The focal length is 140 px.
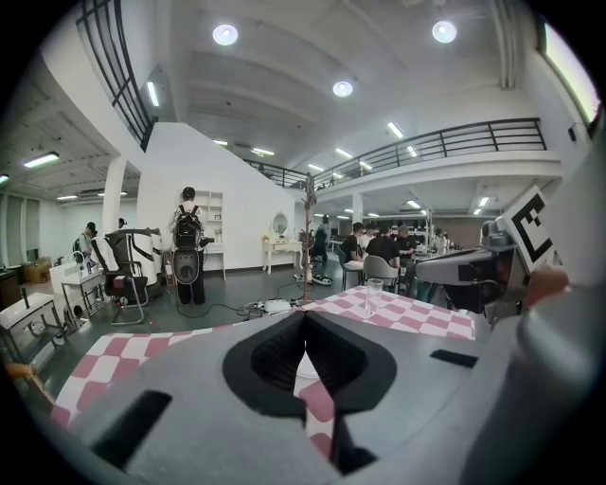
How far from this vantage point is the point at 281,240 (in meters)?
3.817

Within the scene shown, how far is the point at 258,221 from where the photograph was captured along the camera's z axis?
3.642 m

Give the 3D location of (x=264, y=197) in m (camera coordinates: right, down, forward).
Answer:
(-1.035, -1.222, 3.716)

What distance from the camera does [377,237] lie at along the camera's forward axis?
176.2cm

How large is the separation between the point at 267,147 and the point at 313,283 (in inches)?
305.97

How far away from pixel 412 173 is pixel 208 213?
5.019 metres

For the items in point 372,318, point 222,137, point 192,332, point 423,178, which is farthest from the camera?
point 222,137

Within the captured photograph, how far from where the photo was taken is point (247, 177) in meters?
3.384

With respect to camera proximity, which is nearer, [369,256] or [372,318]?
[372,318]

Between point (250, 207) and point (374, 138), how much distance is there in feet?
21.211

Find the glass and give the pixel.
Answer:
[372,294]

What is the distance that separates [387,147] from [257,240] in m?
4.830

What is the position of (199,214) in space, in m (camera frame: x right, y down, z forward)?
(-1.422, -0.385, 1.702)

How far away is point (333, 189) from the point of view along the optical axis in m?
5.127

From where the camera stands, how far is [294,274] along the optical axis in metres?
3.445

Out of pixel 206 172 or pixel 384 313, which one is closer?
pixel 384 313

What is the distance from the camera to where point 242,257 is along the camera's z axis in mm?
3432

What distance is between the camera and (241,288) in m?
2.441
